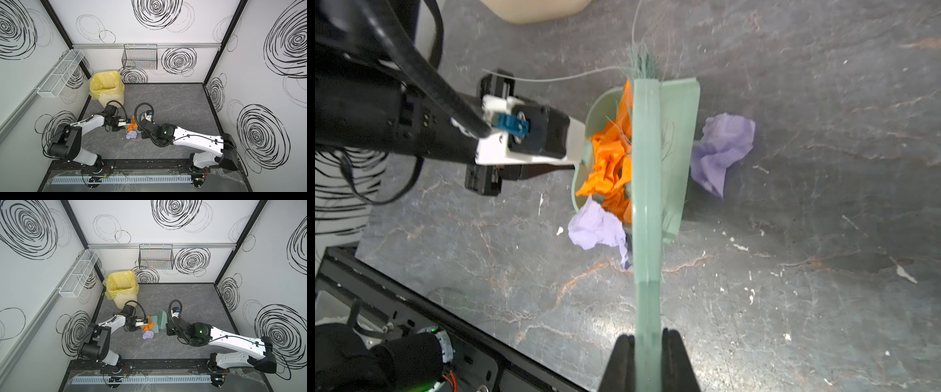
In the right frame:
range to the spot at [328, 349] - 0.261 metres.
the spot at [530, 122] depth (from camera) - 0.184 metres.
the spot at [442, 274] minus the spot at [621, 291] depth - 0.103 metres.
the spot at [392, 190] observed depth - 0.470 metres.
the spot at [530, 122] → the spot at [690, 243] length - 0.180 metres.
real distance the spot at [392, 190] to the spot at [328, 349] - 0.273 metres.
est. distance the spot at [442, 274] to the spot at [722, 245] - 0.374 metres.
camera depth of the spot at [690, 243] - 0.274 metres.
